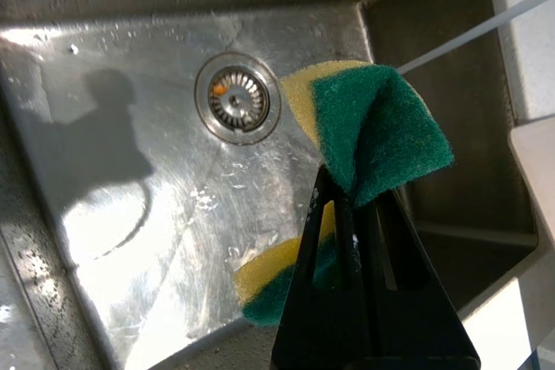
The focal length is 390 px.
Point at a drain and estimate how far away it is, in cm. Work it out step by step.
Pixel: (235, 85)
Opposite edges: (237, 53), (237, 143)
Size in pixels = 143 - 53 = 90 px
Physical size: about 11.7 cm
Distance = focal length * physical size / size in pixels = 390 * 11.7 / 90 = 50.7 cm
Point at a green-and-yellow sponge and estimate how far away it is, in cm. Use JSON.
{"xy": [360, 111], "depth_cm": 11.6}
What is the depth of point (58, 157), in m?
0.39
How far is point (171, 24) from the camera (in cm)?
45.3
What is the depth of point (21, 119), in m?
0.37
